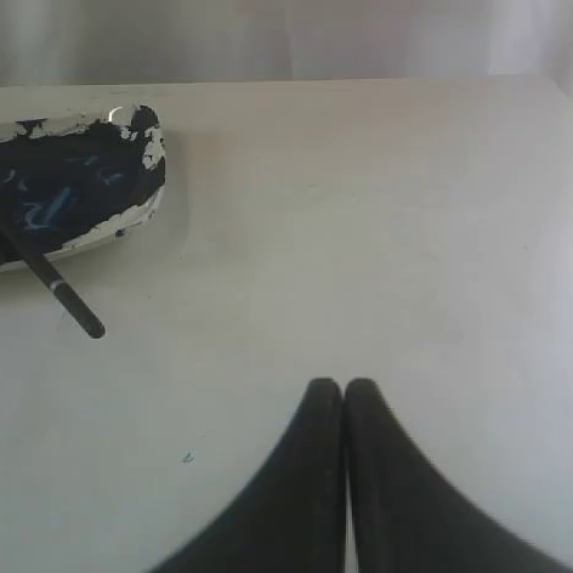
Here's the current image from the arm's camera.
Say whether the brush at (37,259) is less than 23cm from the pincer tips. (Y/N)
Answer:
N.
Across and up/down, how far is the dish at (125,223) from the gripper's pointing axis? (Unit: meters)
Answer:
Left by 0.143m; down by 0.047m.
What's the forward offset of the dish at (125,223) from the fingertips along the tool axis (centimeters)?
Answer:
30.7cm.
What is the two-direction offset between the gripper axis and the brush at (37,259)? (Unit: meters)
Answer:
Left by 0.192m; down by 0.061m.
